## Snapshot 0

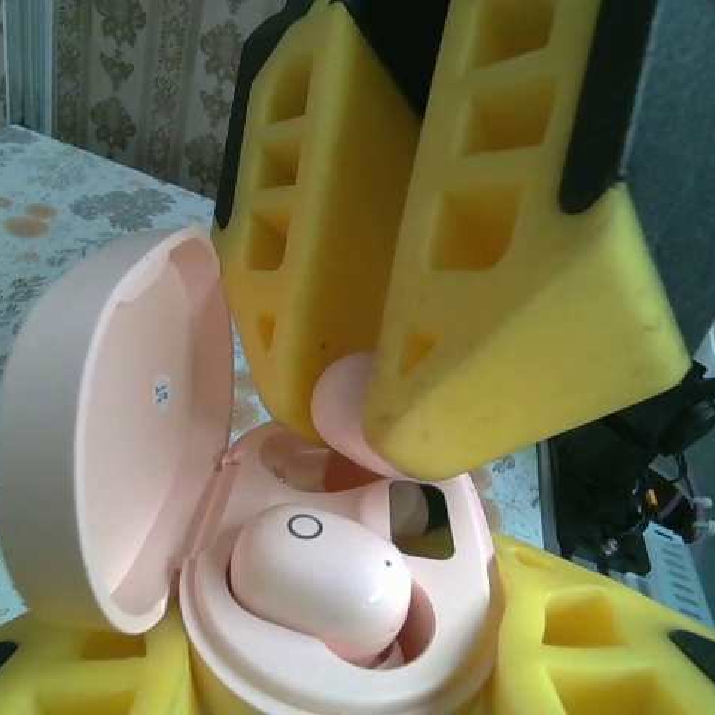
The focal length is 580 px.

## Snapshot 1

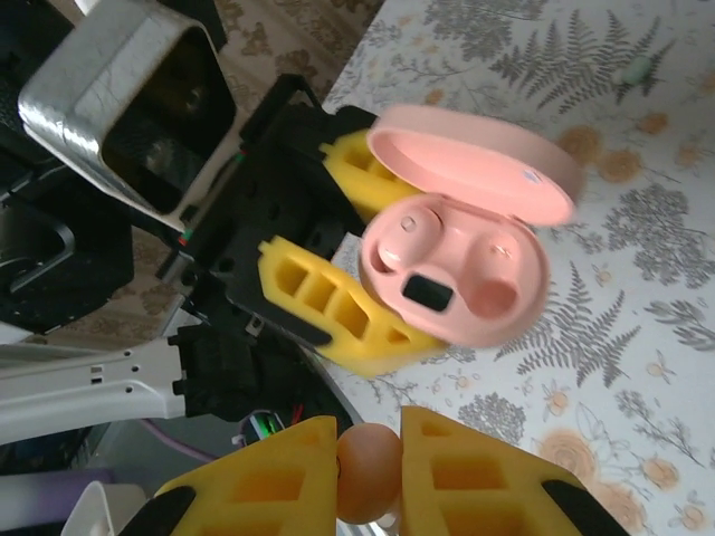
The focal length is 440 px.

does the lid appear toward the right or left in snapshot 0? left
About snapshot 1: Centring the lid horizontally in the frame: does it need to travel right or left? left
